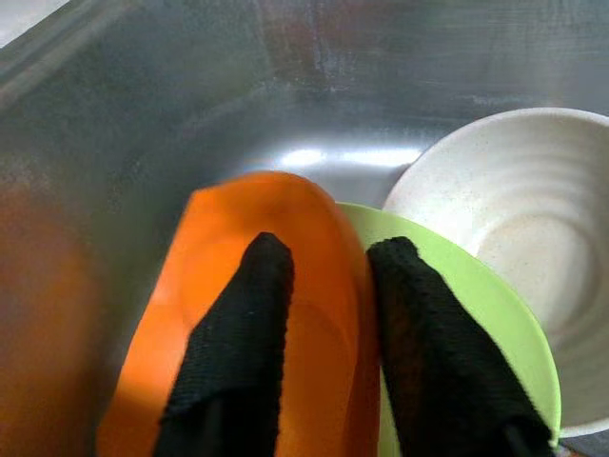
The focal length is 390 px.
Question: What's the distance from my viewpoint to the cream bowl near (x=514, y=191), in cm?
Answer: approx. 21.0 cm

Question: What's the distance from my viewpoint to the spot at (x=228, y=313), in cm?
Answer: approx. 6.6 cm

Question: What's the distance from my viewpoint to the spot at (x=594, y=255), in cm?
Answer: approx. 17.7 cm

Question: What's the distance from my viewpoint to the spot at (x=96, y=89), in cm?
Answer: approx. 21.9 cm

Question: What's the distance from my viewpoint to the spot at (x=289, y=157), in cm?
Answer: approx. 32.1 cm

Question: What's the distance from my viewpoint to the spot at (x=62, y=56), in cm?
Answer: approx. 20.4 cm

